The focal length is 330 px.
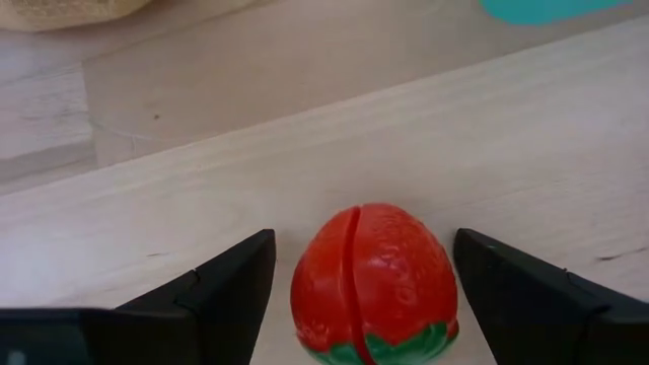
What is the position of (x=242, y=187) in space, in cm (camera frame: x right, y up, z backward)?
(-3.2, 0.0, -12.4)

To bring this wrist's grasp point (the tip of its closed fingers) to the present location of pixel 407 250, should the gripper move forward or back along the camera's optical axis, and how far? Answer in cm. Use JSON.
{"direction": "back", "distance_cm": 2.8}

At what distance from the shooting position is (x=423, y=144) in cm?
11.9

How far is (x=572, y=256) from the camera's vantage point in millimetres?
111

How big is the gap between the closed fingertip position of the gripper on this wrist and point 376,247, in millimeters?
28

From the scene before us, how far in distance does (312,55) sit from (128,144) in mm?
81

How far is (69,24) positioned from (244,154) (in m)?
0.081

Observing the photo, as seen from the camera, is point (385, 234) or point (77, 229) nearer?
point (385, 234)

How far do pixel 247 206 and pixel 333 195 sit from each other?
3.2 centimetres

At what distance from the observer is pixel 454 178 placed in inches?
4.60

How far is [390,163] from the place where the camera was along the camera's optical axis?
119 mm

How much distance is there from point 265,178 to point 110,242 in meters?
0.066

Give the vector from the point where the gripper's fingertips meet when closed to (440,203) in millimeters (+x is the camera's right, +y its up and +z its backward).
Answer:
(30, 13, -7)

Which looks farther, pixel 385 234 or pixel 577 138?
pixel 577 138

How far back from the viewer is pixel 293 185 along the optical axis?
122 millimetres

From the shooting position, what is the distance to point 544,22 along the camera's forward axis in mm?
118

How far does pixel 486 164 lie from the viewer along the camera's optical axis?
0.381 feet

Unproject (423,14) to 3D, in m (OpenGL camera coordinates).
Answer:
(0.036, 0.065, -0.123)

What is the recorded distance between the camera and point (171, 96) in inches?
5.09

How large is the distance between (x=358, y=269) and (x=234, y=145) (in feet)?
0.238

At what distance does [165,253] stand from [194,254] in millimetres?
11

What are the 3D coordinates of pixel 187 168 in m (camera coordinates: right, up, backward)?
(-0.054, 0.007, -0.126)

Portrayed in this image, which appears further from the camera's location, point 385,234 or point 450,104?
point 450,104

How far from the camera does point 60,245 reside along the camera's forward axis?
5.05 inches

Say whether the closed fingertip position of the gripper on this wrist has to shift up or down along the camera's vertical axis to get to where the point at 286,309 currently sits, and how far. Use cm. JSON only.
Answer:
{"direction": "down", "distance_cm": 2.6}
